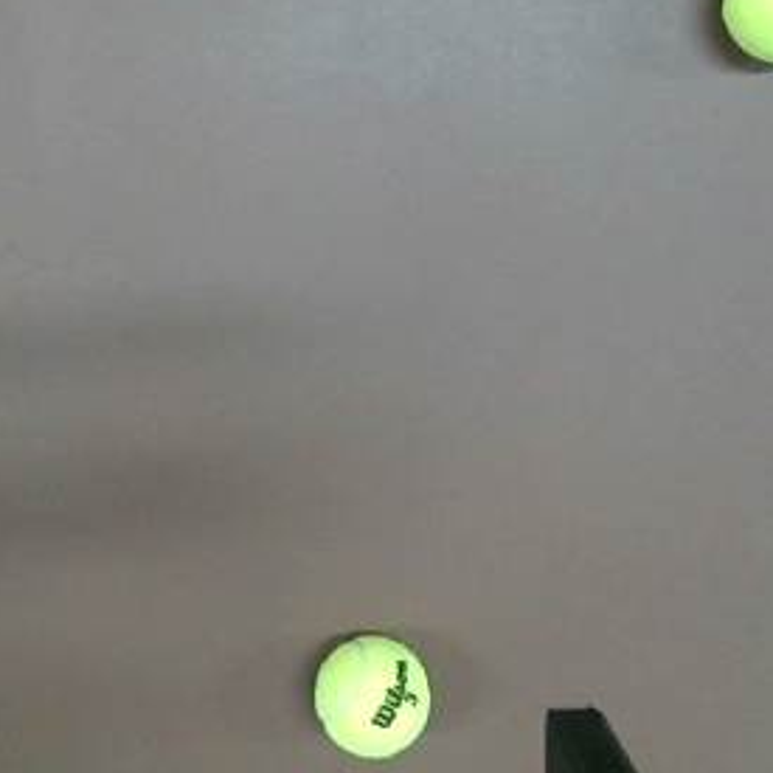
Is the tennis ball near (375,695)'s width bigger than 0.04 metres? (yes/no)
Yes

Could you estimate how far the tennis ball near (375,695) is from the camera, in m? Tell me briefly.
The tennis ball near (375,695) sits about 0.618 metres away.

